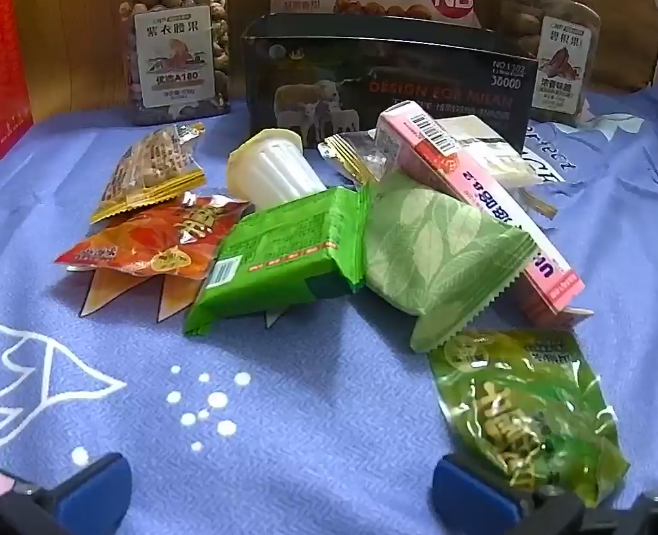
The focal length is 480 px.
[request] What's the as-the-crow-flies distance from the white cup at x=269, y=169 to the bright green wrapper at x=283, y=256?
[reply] 0.072 m
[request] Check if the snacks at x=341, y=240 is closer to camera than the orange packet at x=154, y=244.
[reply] yep
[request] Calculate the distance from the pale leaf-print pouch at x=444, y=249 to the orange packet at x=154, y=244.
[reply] 0.124 m
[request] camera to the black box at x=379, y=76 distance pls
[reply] 0.306 m
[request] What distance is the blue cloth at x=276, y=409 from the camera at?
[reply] 0.158 m
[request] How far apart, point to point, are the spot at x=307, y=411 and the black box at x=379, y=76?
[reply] 0.235 m
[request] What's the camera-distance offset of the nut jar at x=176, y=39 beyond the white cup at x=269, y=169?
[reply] 0.126 m
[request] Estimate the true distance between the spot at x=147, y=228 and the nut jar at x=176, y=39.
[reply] 0.232 m
